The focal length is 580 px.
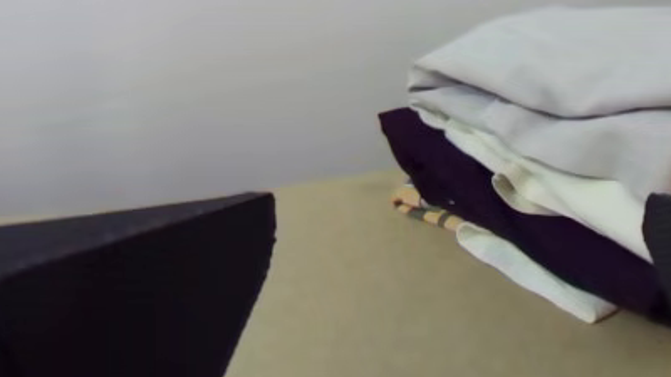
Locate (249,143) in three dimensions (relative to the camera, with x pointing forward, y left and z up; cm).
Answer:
(67.9, 10.3, 5.1)

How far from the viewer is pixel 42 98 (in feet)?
2.297

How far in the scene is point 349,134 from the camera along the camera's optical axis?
0.660 meters

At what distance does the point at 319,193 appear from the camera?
0.558 meters

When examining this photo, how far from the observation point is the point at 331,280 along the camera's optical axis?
1.329 feet

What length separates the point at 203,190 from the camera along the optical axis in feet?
2.330

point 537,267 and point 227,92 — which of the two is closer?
point 537,267

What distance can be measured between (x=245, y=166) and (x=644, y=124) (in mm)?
520

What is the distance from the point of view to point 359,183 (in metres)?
0.559

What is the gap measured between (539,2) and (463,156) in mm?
289

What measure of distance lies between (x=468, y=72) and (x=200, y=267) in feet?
1.085

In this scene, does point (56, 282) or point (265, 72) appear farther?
point (265, 72)

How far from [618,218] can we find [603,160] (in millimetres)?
32

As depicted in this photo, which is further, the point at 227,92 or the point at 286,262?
the point at 227,92

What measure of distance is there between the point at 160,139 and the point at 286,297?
0.371 metres

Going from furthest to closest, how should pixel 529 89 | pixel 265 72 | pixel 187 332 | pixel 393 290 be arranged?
1. pixel 265 72
2. pixel 393 290
3. pixel 529 89
4. pixel 187 332

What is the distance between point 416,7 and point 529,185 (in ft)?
1.091

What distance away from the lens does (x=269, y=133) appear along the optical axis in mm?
672

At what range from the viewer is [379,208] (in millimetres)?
494

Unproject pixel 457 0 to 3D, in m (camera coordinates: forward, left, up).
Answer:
(0.589, -0.129, 0.202)

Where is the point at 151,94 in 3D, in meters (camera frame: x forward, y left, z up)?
(0.674, 0.227, 0.103)

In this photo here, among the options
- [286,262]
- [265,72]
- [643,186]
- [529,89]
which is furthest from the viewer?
[265,72]

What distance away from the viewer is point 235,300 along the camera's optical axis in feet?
0.317
